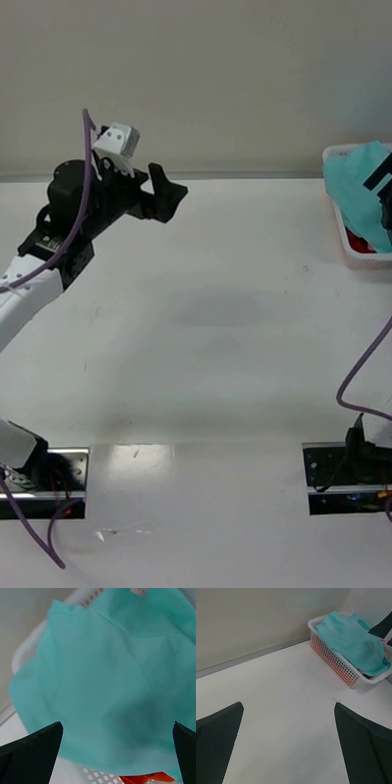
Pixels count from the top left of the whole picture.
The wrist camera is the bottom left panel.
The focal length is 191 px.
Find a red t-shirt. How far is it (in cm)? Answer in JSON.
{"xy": [139, 782], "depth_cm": 27.0}
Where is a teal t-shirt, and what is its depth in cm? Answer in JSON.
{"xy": [125, 684], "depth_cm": 20.1}
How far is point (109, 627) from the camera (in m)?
0.218
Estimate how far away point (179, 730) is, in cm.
13.5
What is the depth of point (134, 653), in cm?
20.4
